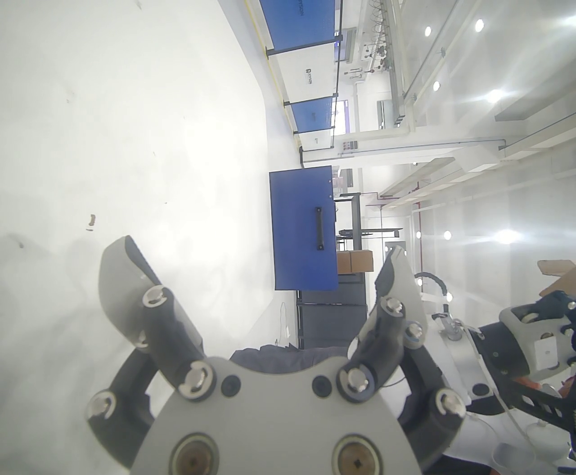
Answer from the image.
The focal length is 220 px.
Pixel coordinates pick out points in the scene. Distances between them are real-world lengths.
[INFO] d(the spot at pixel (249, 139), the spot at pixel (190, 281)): 367 mm
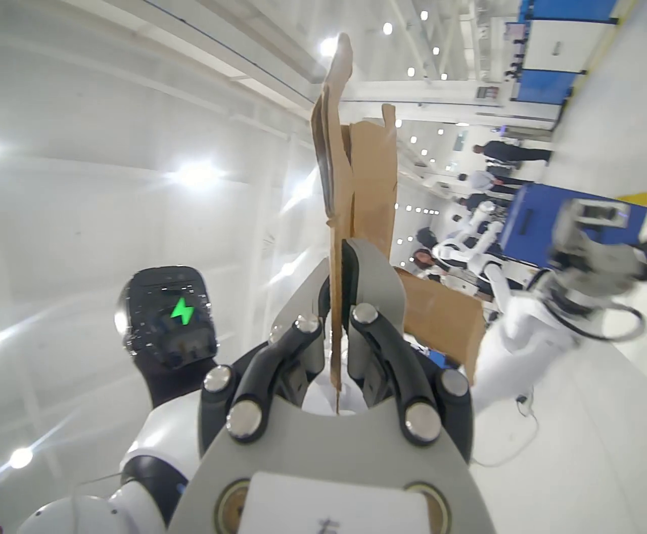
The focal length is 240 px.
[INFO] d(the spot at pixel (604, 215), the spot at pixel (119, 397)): 4585 mm
